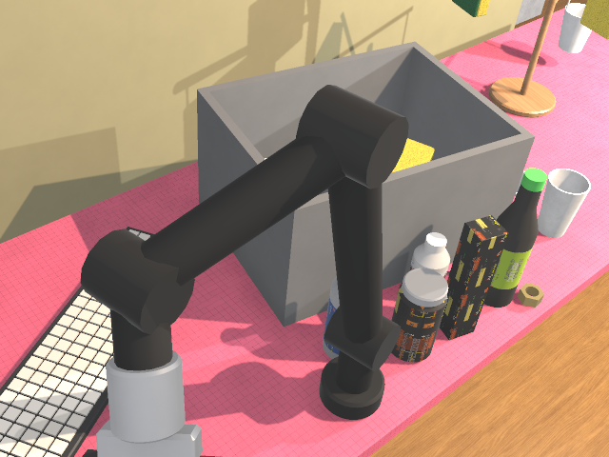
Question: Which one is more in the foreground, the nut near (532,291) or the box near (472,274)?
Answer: The box

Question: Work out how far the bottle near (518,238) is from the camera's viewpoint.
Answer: 41.0 inches

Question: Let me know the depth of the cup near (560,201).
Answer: 47.5 inches

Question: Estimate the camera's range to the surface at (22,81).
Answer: 46.3 inches

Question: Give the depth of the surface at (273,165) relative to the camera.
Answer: 23.8 inches

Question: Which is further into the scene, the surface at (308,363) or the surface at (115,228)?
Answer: The surface at (115,228)

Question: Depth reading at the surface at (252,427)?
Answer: 37.3 inches

